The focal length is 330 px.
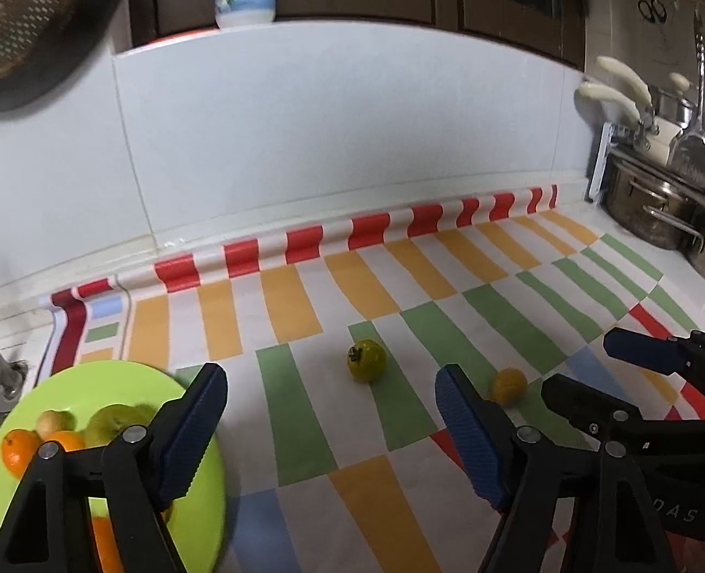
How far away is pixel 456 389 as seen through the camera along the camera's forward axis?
0.323 feet

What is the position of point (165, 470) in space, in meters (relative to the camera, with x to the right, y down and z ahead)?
(-0.044, 0.045, 0.062)

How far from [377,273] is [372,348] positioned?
0.12 m

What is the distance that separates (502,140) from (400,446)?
404 millimetres

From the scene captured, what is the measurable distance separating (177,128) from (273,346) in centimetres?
21.4

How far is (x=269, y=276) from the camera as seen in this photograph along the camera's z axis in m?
0.33

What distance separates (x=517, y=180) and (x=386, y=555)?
1.600ft

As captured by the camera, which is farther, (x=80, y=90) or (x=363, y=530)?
(x=80, y=90)

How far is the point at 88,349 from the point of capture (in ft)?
0.80

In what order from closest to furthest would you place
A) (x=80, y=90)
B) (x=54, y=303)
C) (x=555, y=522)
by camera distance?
(x=555, y=522) < (x=80, y=90) < (x=54, y=303)

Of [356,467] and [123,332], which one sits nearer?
[356,467]

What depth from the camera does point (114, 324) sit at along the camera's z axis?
271 mm

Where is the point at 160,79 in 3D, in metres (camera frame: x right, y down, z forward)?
(-0.164, -0.181, 0.211)

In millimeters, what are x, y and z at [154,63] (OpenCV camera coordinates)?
(-167, -193, 200)

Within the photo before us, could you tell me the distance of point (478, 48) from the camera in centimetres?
30.1

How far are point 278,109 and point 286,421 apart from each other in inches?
10.46

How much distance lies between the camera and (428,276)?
1.086 ft

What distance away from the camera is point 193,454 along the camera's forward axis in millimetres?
77

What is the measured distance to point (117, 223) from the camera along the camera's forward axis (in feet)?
0.88

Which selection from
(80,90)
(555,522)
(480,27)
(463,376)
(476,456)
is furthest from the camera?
(480,27)

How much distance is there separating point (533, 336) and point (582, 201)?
442mm

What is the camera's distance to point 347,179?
34.6cm

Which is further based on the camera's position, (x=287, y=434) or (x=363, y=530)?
(x=287, y=434)
